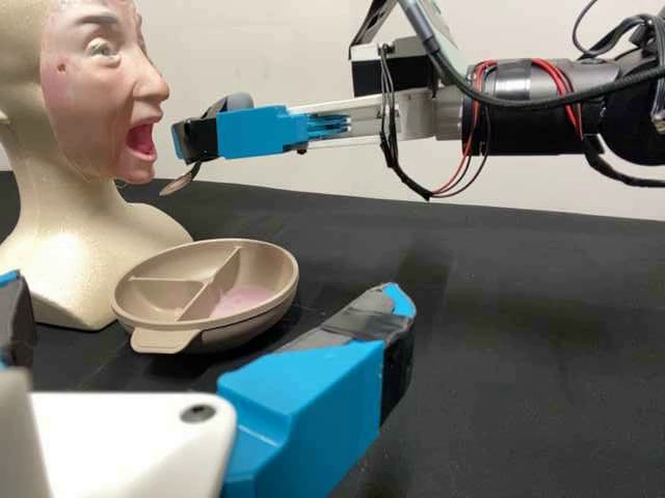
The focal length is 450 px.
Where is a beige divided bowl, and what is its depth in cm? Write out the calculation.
Location: (202, 296)
Endpoints: (114, 310), (298, 282)
Size in the image = sqrt((298 - 114)**2 + (310 - 282)**2) = 186 px
True size ~ 15.0 cm
Distance = focal length * true size / size in the image = 450 * 15.0 / 186 = 36.3 cm
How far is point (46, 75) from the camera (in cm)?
38.5
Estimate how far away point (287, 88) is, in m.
0.724
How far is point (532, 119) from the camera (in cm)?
29.9
